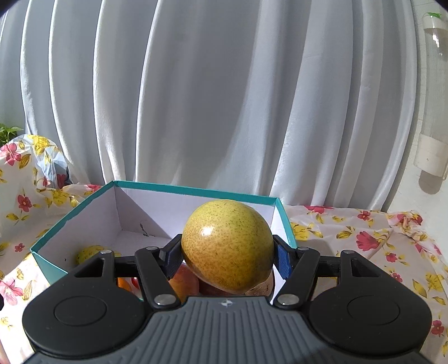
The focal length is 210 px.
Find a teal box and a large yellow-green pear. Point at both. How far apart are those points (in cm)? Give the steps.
Teal box: at (70, 221), depth ≈ 22.4 cm
Large yellow-green pear: at (227, 245), depth ≈ 10.2 cm
Offset across the image ≈ 21.4 cm
Depth offset = 22.4 - 10.2 = 12.2 cm
Total distance = √(offset across the image² + depth offset²) = √(21.4² + 12.2²) = 24.6 cm
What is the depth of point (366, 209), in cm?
54.4
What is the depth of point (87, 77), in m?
0.401
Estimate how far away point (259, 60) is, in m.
0.386
